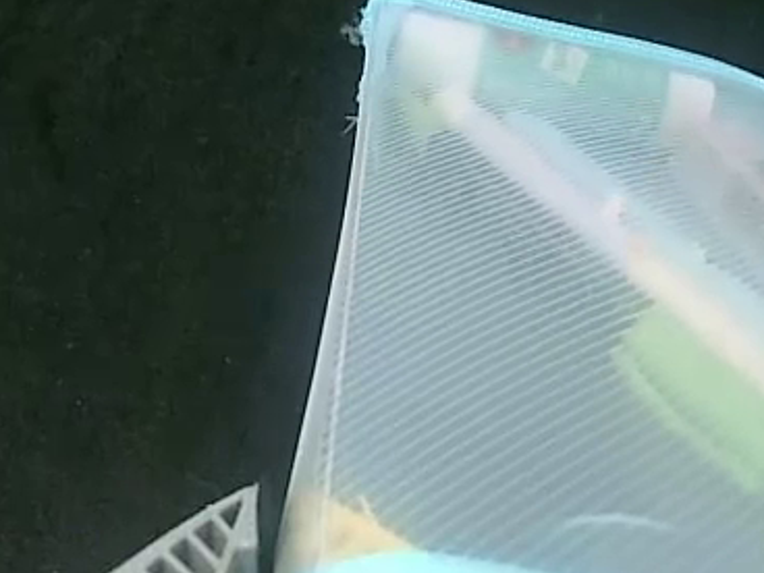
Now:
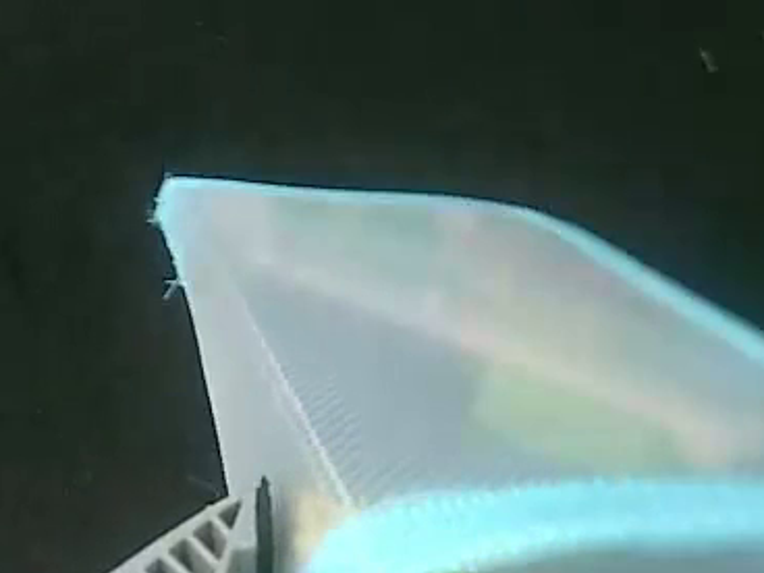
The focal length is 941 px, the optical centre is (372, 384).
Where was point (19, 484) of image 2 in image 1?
[44, 350]
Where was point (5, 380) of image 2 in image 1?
[40, 226]
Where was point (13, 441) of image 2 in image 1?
[42, 298]
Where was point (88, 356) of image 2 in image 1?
[141, 213]
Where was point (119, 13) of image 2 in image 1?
out of view
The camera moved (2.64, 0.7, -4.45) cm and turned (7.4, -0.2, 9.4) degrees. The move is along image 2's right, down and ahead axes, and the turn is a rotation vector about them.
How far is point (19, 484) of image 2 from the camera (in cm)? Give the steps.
Same point in image 1: (44, 350)
Lens distortion: small
With the camera's turn undone = (44, 350) rotated by (-7.4, 0.2, -9.4) degrees = (54, 525)
Disparity in y = 525 - 484 = 41 px
Pixels from centre = 525 - 384 = 141 px
Depth = (focal length * move down - pixels from centre * move ahead) / disparity = (941 * 0.7 - 141 * (-4.45)) / 41 = (658.7 - (-627.45)) / 41 = 1286.15 / 41 = 31.4 cm
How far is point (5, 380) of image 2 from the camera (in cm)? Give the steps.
Same point in image 1: (40, 226)
Lens distortion: small
With the camera's turn undone = (40, 226) rotated by (-7.4, 0.2, -9.4) degrees = (36, 404)
Disparity in x = 36 - 5 = 31 px
Pixels from centre = 36 - 372 = -336 px
Depth = (focal length * move right - pixels from centre * move ahead) / disparity = (941 * 2.64 - (-336) * (-4.45)) / 31 = (2484.24 - 1495.2) / 31 = 989.04 / 31 = 31.9 cm
